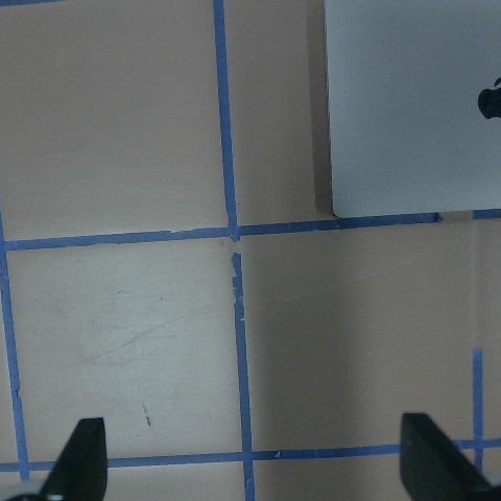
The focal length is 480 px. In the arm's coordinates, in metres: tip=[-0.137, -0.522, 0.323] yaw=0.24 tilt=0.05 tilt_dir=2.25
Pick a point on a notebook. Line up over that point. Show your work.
Notebook: pixel (434, 104)
Spot straight below the gripper: (234, 286)
Error right in the image ≈ 0.194 m
Error up in the image ≈ 0.174 m
Image right, in the arm's axes = (cos(yaw), sin(yaw)) = (cos(0.24), sin(0.24)) = (0.971, 0.238)
Image up, in the arm's axes = (-sin(yaw), cos(yaw)) = (-0.238, 0.971)
Move = error right · image right + error up · image up = 0.194 · (0.971, 0.238) + 0.174 · (-0.238, 0.971) = (0.147, 0.215) m
New position = tip + move = (-0.137, -0.522) + (0.147, 0.215) = (0.010, -0.307) m
Length of the move = √(0.147² + 0.215²) = 0.260 m
Lined up to begin with (within 0.02 m)? 0.260 ≥ 0.02, so no
